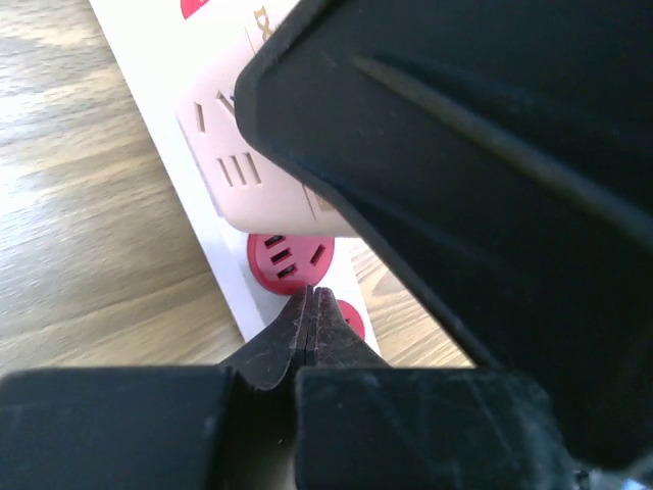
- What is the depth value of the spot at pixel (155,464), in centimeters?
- ~2.9 centimeters
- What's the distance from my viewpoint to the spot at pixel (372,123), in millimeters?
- ~54 millimeters
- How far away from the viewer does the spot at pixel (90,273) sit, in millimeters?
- ~142 millimeters
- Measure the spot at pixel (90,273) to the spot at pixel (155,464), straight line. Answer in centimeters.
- ~13.4 centimeters
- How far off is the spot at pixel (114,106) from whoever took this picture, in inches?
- ~5.4 inches
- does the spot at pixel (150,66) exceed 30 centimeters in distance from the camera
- No
